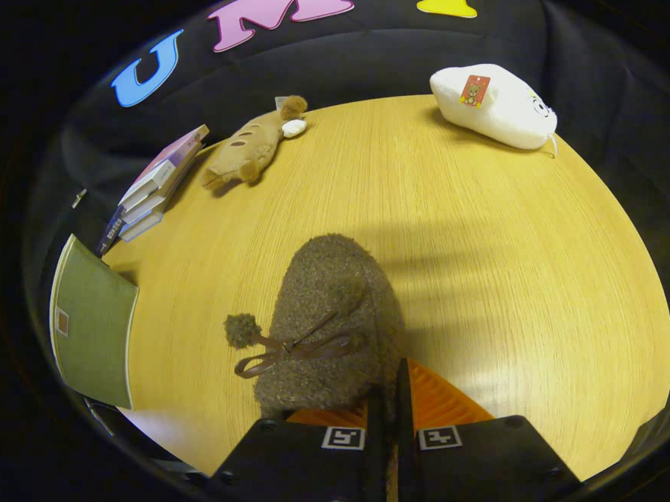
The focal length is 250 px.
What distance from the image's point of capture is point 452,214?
227mm

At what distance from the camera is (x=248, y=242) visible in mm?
288

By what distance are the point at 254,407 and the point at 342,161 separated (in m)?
0.350

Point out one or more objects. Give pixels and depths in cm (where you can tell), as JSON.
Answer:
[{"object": "green panel", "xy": [93, 323]}, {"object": "pompom", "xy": [241, 329], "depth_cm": 21.6}, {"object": "white plush toy", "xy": [496, 106], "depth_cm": 21.1}, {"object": "wooden table", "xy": [508, 270], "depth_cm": 17.4}, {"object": "brown bow", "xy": [295, 350], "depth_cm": 11.7}, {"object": "fuzzy brown shoe", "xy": [333, 323], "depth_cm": 12.6}]

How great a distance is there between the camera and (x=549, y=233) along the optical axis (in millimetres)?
179

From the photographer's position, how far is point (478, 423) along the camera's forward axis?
0.054m

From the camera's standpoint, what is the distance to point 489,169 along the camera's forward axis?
10.02 inches

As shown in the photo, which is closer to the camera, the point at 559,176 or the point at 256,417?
the point at 256,417

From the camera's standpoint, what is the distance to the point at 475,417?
6.3 cm

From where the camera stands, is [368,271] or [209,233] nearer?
[368,271]

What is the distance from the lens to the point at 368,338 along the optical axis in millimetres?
118

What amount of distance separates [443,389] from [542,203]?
0.253 metres

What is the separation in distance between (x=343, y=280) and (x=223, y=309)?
0.539 ft

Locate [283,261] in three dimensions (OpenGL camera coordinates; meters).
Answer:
(-0.053, -0.011, -0.251)

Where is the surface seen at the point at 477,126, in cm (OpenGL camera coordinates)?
(18.7, 20.9, -27.0)

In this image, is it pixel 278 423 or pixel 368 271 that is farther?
pixel 368 271

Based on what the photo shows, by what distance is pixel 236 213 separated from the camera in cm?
33.5

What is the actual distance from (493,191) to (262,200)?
0.294m
